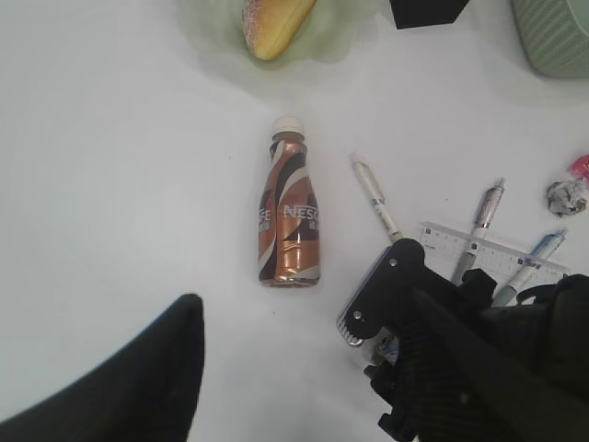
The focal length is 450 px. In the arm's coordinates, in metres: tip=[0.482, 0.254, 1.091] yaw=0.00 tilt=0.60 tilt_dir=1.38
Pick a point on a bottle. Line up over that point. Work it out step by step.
Bottle: pixel (289, 211)
Going straight down, the gripper lands at: (255, 311)
Gap right in the image ≈ 0.025 m
Gap up in the image ≈ 0.088 m
Image right, in the arm's axes = (cos(yaw), sin(yaw)) = (cos(0.00), sin(0.00)) = (1.000, 0.000)
Image up, in the arm's axes = (-sin(yaw), cos(yaw)) = (0.000, 1.000)
Move = gap right × image right + gap up × image up = 0.025 × (1.000, 0.000) + 0.088 × (0.000, 1.000) = (0.025, 0.088) m
New position = tip + move = (0.482, 0.254) + (0.025, 0.088) = (0.507, 0.342) m
Distance to move = √(0.025² + 0.088²) = 0.091 m
Lined up to begin with (within 0.02 m)? 0.091 ≥ 0.02, so no
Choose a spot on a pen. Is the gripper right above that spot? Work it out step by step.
Pen: pixel (550, 243)
Going straight down, the gripper lands at: (255, 311)
Gap right in the image ≈ 0.306 m
Gap up in the image ≈ 0.073 m
Image right, in the arm's axes = (cos(yaw), sin(yaw)) = (cos(0.00), sin(0.00)) = (1.000, 0.000)
Image up, in the arm's axes = (-sin(yaw), cos(yaw)) = (0.000, 1.000)
Move = gap right × image right + gap up × image up = 0.306 × (1.000, 0.000) + 0.073 × (0.000, 1.000) = (0.306, 0.073) m
New position = tip + move = (0.482, 0.254) + (0.306, 0.073) = (0.788, 0.327) m
Distance to move = √(0.306² + 0.073²) = 0.315 m
Lined up (within 0.02 m)? 0.315 ≥ 0.02, so no
